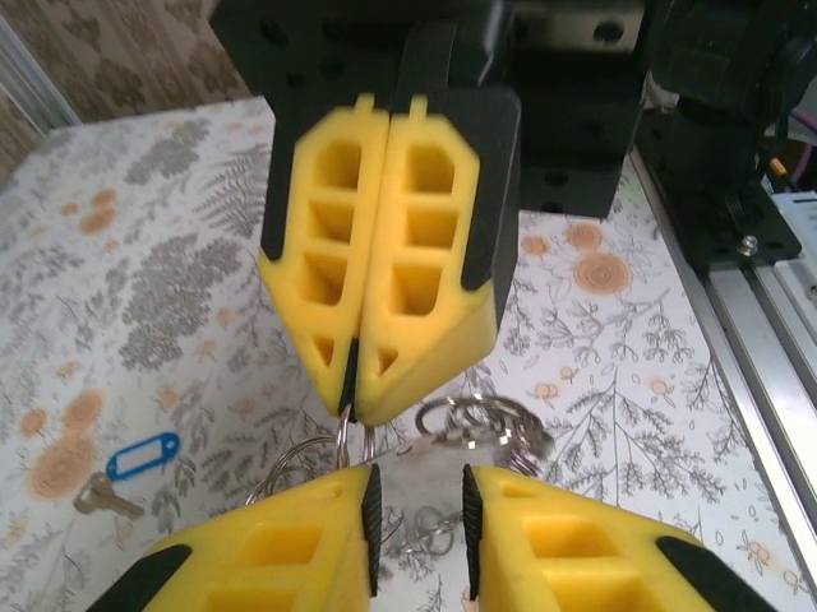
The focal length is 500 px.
Query: How far is the small metal key at 97,496 from the end effector fingertips? [mm] Leave out the unit.
Result: 316
Query: How far forward must the end effector still travel before its fingertips come level with the blue tag at 155,451? [mm] Leave out the unit.
Result: 184
Query: I need to line up with the blue tag at 155,451. How far sideways? [mm] Leave out the unit. Count left as positive.
Result: +175
